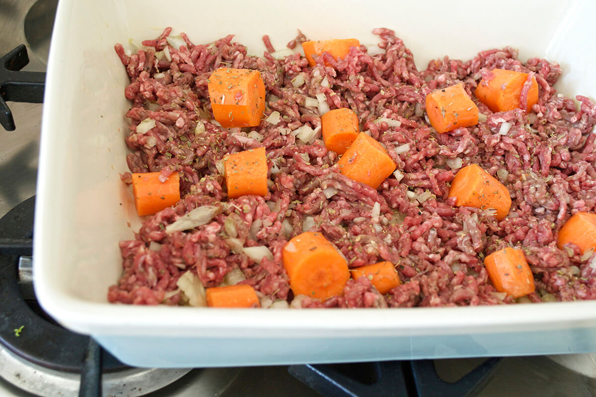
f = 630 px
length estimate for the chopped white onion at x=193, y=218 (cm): 3.1
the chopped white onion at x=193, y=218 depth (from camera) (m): 0.328
